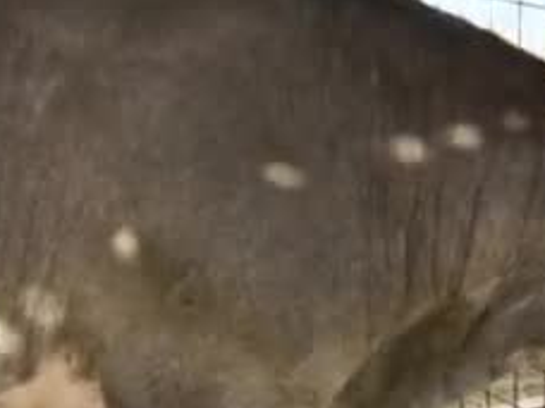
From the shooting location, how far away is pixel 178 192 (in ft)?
10.9

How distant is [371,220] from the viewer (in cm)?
346

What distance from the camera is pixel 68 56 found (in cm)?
338

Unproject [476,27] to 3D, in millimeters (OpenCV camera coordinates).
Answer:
(371, -321, 3685)

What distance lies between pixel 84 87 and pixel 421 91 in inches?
23.4

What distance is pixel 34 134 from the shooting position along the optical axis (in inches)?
132

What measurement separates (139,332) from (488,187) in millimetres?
702

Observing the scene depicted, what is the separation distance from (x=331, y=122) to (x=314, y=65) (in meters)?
0.10

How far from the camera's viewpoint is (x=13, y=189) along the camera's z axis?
3349 millimetres

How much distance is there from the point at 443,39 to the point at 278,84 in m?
0.36

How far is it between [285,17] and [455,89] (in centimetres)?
33

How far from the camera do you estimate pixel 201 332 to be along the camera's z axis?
10.9ft

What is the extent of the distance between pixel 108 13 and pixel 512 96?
2.43 ft

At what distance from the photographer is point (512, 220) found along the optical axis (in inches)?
143

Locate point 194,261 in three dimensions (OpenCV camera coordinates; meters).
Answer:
(-0.13, 0.09, 3.31)

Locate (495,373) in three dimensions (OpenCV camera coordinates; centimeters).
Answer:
(42, 32, 381)

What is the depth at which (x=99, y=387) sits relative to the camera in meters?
3.41

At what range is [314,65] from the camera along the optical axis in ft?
11.3
